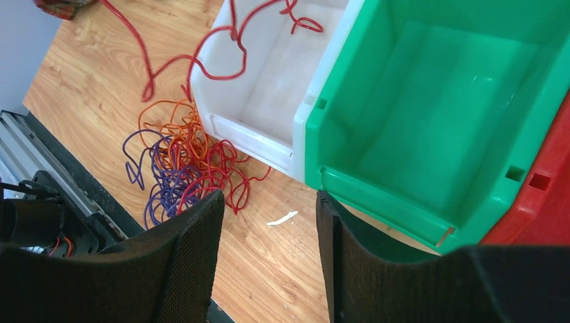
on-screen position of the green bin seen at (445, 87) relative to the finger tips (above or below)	Above
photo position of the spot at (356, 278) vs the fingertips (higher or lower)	Lower
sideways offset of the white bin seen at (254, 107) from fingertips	Left 1.0 inches
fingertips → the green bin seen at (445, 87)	7.1 inches
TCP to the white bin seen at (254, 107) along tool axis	6.3 inches
